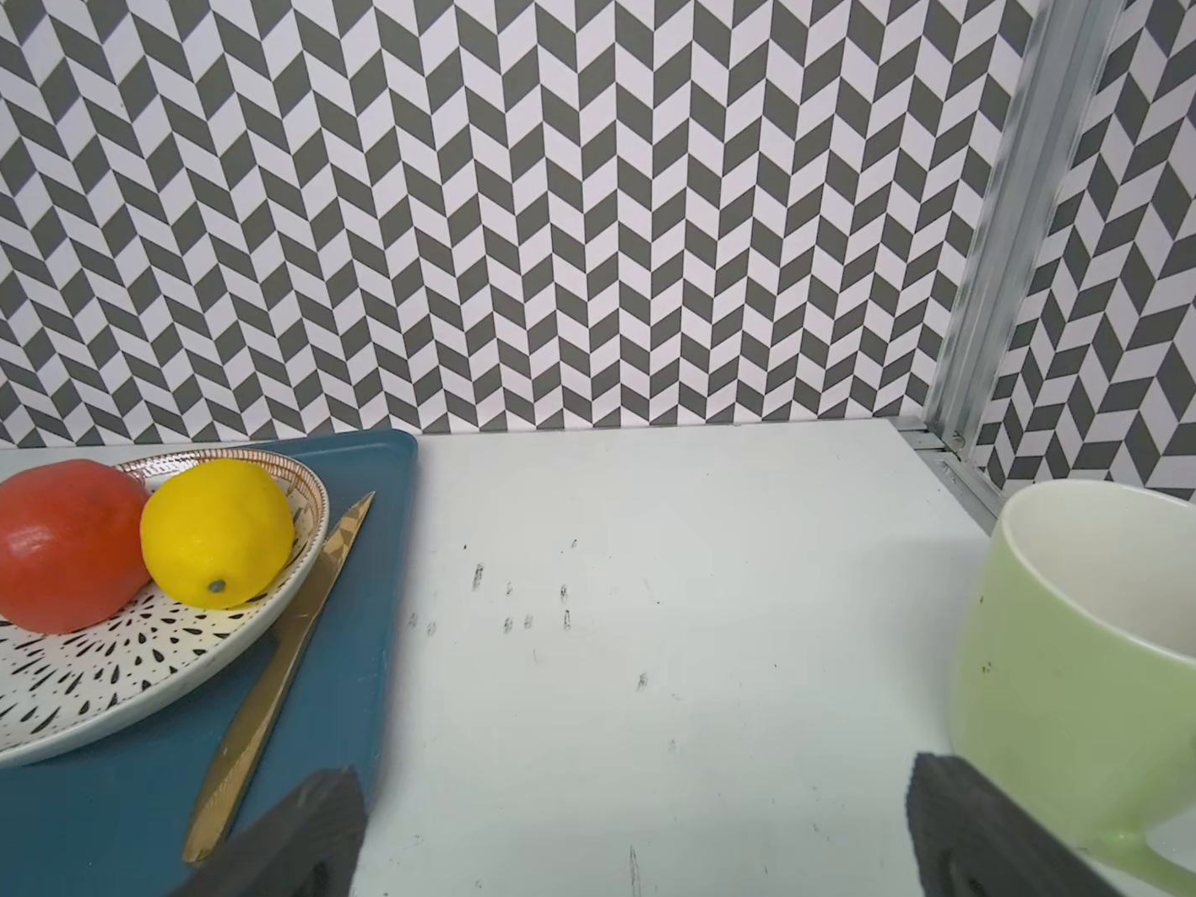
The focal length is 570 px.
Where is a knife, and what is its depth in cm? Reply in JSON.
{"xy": [240, 750], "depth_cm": 22.9}
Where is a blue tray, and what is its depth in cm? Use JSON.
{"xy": [25, 852], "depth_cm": 20.8}
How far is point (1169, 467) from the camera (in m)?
0.339
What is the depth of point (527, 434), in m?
0.484
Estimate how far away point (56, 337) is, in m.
0.456
